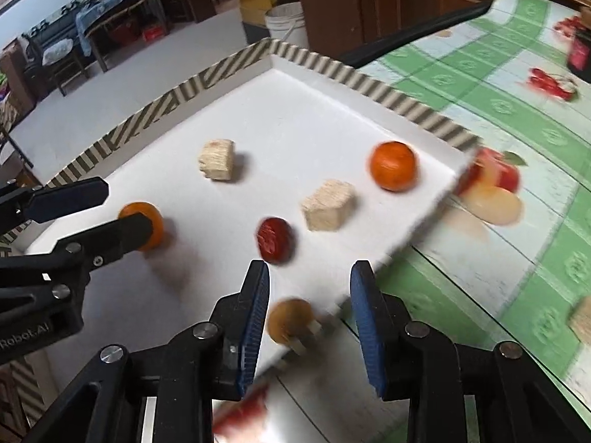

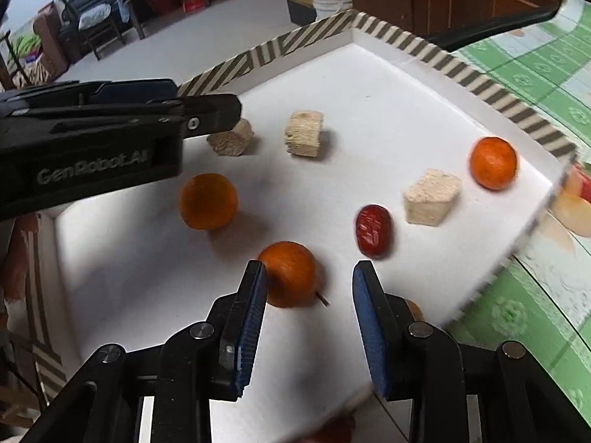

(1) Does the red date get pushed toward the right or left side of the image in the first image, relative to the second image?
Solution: Left.
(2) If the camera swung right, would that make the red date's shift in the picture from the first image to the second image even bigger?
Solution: No.
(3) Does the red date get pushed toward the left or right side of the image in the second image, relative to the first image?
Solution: Right.
